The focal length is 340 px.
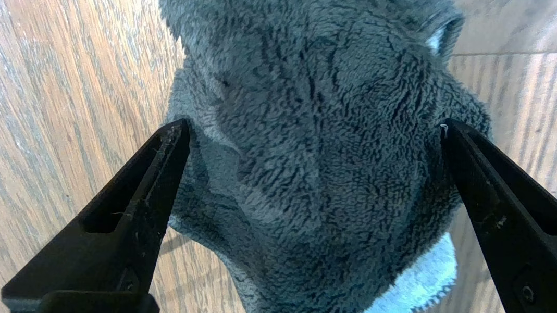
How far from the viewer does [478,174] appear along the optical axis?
0.09 m

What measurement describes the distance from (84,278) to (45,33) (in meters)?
0.11

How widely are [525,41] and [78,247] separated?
15.0 cm

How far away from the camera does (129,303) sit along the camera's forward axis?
61mm

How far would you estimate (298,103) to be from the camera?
103 millimetres

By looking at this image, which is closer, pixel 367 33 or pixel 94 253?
pixel 94 253

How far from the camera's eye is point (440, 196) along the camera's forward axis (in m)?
0.11

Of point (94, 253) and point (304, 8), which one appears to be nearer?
point (94, 253)

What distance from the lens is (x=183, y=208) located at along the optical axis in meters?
0.13

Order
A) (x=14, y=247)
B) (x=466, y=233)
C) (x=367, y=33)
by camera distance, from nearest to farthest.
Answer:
(x=367, y=33), (x=466, y=233), (x=14, y=247)

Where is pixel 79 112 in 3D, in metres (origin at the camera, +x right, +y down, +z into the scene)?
(-0.083, -0.018, 0.144)

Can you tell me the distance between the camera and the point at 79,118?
14.5cm

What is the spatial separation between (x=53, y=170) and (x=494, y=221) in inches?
6.86

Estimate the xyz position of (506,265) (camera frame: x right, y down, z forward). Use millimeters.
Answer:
(57, 27, 84)

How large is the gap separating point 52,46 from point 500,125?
17.8cm

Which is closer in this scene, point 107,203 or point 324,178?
point 107,203

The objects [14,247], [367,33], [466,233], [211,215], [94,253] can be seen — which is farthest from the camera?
[14,247]

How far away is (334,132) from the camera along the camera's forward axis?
104mm

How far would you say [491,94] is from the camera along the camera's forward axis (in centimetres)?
12.7

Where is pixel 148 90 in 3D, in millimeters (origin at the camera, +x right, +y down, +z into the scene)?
(-52, -26, 137)

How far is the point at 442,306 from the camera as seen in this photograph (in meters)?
0.18

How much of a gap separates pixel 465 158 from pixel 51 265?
0.11 meters

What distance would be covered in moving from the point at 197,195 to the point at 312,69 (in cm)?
6.1
